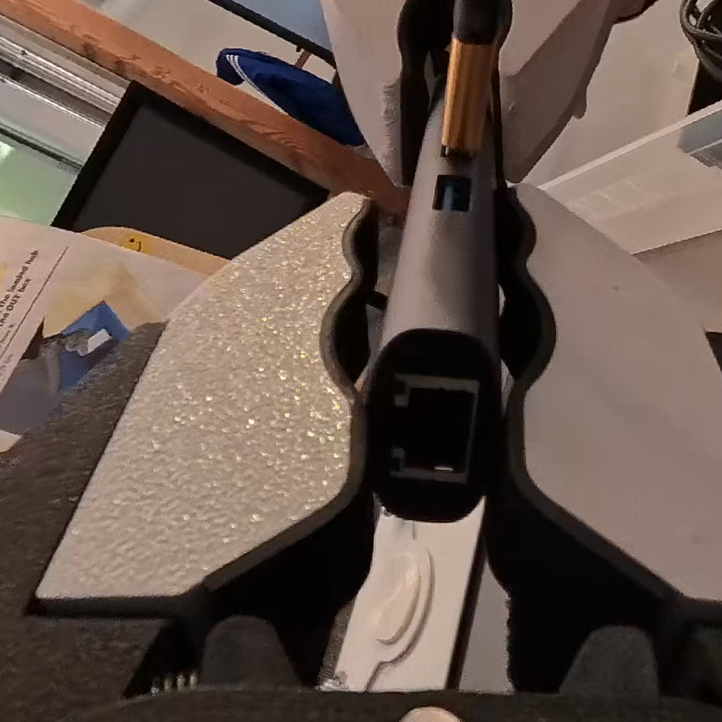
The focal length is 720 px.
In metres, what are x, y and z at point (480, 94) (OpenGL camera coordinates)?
(0.020, 0.044, -0.109)

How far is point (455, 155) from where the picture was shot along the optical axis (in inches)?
4.46

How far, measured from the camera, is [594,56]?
14.2 cm

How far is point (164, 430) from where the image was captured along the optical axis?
83mm

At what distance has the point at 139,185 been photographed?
1006 millimetres

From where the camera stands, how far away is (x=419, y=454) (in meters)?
0.083

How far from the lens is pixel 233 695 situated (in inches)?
2.29

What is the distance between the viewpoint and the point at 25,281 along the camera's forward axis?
516 millimetres

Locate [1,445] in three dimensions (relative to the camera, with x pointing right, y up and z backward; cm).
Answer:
(-21.4, -4.2, -48.1)

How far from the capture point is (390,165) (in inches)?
5.93

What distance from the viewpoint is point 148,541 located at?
7.3 cm

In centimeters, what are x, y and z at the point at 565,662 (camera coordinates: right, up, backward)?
(10.5, -14.3, -37.8)
